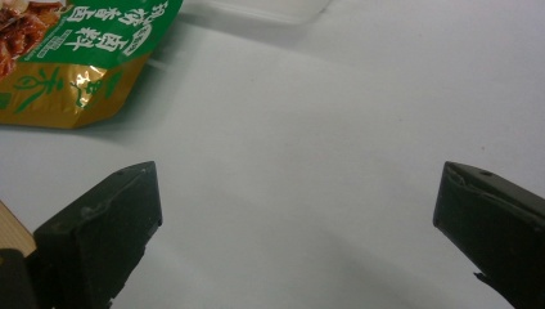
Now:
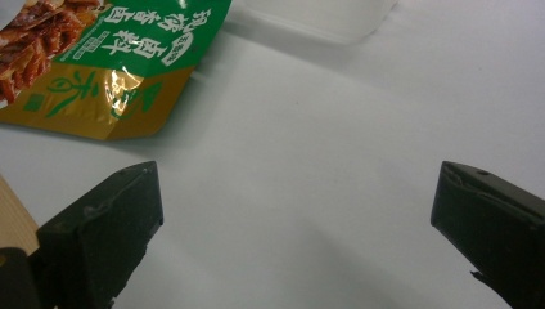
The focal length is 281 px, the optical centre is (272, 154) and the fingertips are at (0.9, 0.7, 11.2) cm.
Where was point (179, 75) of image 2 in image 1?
[137, 63]
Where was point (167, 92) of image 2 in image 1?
[126, 78]
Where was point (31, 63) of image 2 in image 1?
out of view
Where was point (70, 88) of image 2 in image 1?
[35, 84]
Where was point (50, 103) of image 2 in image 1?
[17, 100]
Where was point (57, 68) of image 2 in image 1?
[22, 68]
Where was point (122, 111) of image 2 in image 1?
[87, 101]
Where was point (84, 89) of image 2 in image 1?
[49, 84]
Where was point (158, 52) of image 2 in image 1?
[120, 45]
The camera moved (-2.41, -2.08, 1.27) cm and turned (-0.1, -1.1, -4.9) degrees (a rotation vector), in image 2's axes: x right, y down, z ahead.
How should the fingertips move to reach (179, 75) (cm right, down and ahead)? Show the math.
Match in image 1: (137, 63)
Lens distortion: small
Without the rotation = (137, 63) rotated by (0.1, 1.1, 4.9) degrees = (152, 52)
Disparity in x = 152 - 179 = -27 px
Pixels from centre = 152 - 272 = -120 px
Depth = (focal length * move right - pixels from centre * move ahead) / disparity = (281 * (-2.41) - (-120) * 1.27) / (-27) = (-677.21 - (-152.4)) / (-27) = -524.81 / (-27) = 19.4 cm
Right of the camera = (x - centre x) * depth / focal length = (179 - 272) * 19.4 / 281 = -6.4 cm
Down from the camera = (y - centre y) * depth / focal length = (75 - 154) * 19.4 / 281 = -5.5 cm
Offset = (right, down, depth) - fingertips = (-6.4, -5.5, 19.4) - (0.9, 0.7, 11.2) = (-7.3, -6.2, 8.2) cm
Would closing now pinch that exact spot? no
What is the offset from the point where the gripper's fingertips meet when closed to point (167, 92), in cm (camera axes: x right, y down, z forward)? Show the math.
Match in image 1: (126, 78)
Lens distortion: small
Without the rotation = (126, 78) rotated by (0.1, 1.1, 4.9) degrees = (140, 66)
Disparity in x = 140 - 167 = -27 px
Pixels from centre = 140 - 272 = -132 px
Depth = (focal length * move right - pixels from centre * move ahead) / disparity = (281 * (-2.41) - (-132) * 1.27) / (-27) = (-677.21 - (-167.64)) / (-27) = -509.57 / (-27) = 18.9 cm
Right of the camera = (x - centre x) * depth / focal length = (167 - 272) * 18.9 / 281 = -7.1 cm
Down from the camera = (y - centre y) * depth / focal length = (92 - 154) * 18.9 / 281 = -4.2 cm
Offset = (right, down, depth) - fingertips = (-7.1, -4.2, 18.9) - (0.9, 0.7, 11.2) = (-8.0, -4.9, 7.7) cm
Would closing now pinch that exact spot? no
